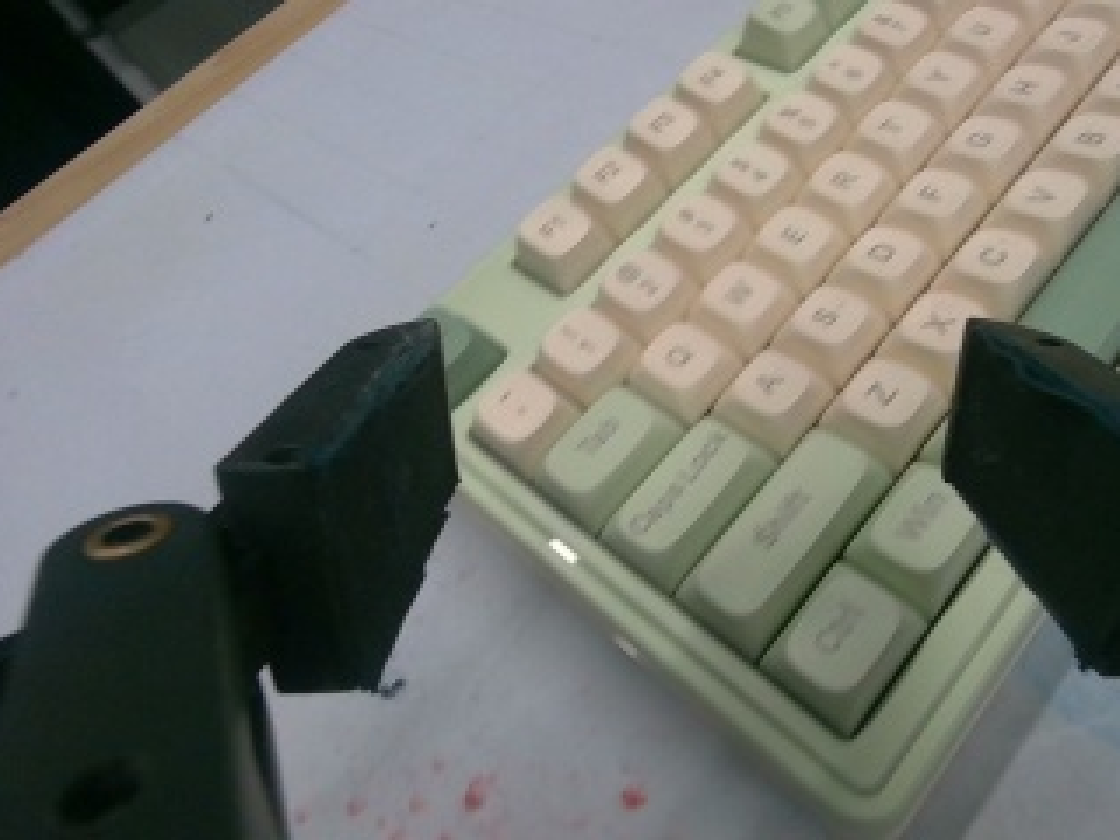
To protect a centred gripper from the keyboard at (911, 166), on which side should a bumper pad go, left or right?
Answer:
right
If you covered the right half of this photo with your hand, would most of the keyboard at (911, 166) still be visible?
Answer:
no
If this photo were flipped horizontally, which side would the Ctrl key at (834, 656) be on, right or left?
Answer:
left
